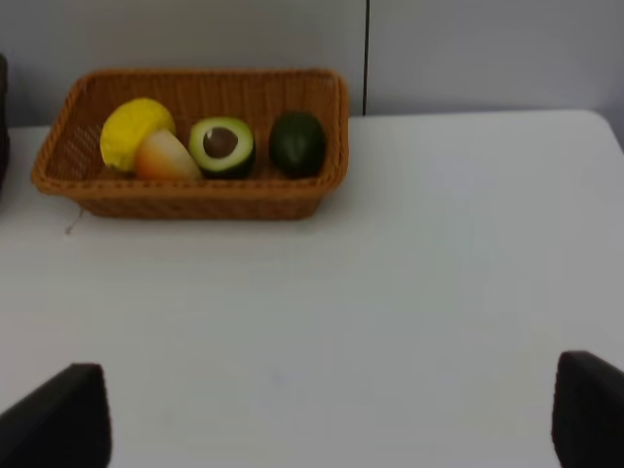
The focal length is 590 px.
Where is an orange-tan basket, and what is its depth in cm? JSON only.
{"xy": [196, 200], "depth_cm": 57.5}
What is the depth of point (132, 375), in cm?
49.8
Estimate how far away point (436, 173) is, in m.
0.664
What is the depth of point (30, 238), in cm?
61.7
